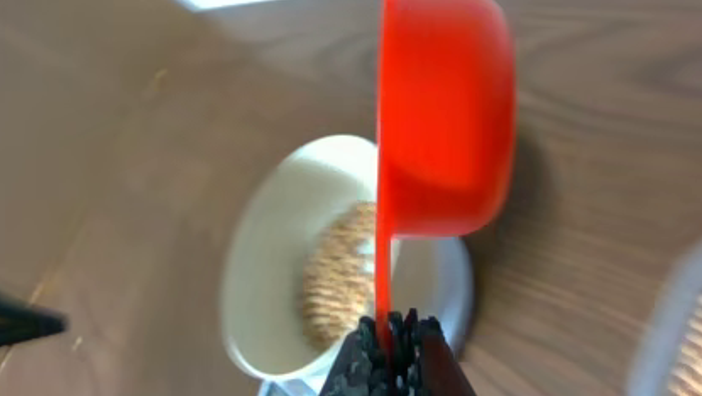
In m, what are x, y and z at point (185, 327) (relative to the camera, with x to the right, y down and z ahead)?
(-0.185, 0.144, 0.630)

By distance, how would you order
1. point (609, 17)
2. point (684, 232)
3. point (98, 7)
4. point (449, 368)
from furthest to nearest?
1. point (98, 7)
2. point (609, 17)
3. point (684, 232)
4. point (449, 368)

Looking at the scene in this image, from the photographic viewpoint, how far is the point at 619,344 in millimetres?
303

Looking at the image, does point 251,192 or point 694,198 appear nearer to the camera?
point 694,198

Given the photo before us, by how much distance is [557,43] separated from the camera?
0.42m

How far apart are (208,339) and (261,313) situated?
0.659 ft

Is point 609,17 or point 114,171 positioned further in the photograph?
point 114,171

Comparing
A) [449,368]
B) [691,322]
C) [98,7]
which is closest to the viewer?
[449,368]

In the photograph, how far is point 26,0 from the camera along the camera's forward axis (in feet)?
2.97

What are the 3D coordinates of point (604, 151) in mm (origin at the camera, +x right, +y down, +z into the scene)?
(168, -31, 353)

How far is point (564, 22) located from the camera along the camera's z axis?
1.376 ft

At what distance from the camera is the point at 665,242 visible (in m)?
0.31

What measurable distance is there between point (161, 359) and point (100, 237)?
14.43 inches

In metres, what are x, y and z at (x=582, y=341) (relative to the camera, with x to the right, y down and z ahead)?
(0.136, 0.084, 0.317)

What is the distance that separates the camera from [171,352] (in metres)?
0.63

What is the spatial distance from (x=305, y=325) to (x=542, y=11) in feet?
1.04

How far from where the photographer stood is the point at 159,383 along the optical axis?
62.4 cm

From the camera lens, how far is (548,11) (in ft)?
1.43

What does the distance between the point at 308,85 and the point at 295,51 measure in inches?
3.32

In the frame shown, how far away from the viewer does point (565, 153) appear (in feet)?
1.23

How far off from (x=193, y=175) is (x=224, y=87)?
145 millimetres

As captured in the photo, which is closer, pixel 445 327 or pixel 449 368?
pixel 449 368
